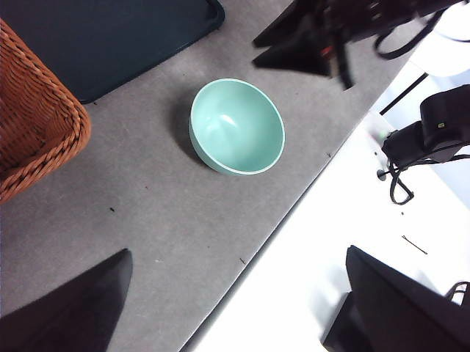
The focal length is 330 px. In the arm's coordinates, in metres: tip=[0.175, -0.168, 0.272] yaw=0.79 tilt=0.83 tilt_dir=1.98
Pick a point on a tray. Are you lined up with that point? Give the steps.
Tray: at (111, 37)
Spot straight below the gripper: (148, 295)
Error right in the image ≈ -0.075 m
Error up in the image ≈ 0.292 m
Image right, in the arm's axes = (cos(yaw), sin(yaw)) = (cos(0.79), sin(0.79)) = (0.704, 0.710)
Image up, in the arm's axes = (-sin(yaw), cos(yaw)) = (-0.710, 0.704)
Move = error right × image right + error up × image up = -0.075 × (0.704, 0.710) + 0.292 × (-0.710, 0.704) = (-0.260, 0.152) m
New position = tip + move = (0.175, -0.168) + (-0.260, 0.152) = (-0.085, -0.016) m
Length of the move = √((-0.260)² + 0.152²) = 0.301 m
Lined up (within 0.02 m)? 0.301 ≥ 0.02, so no
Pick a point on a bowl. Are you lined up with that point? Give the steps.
Bowl: at (236, 125)
Spot straight below the gripper: (148, 295)
Error right in the image ≈ 0.093 m
Error up in the image ≈ 0.215 m
Image right, in the arm's axes = (cos(yaw), sin(yaw)) = (cos(0.79), sin(0.79)) = (0.704, 0.710)
Image up, in the arm's axes = (-sin(yaw), cos(yaw)) = (-0.710, 0.704)
Move = error right × image right + error up × image up = 0.093 × (0.704, 0.710) + 0.215 × (-0.710, 0.704) = (-0.087, 0.217) m
New position = tip + move = (0.175, -0.168) + (-0.087, 0.217) = (0.088, 0.049) m
Length of the move = √((-0.087)² + 0.217²) = 0.234 m
Lined up (within 0.02 m)? 0.234 ≥ 0.02, so no
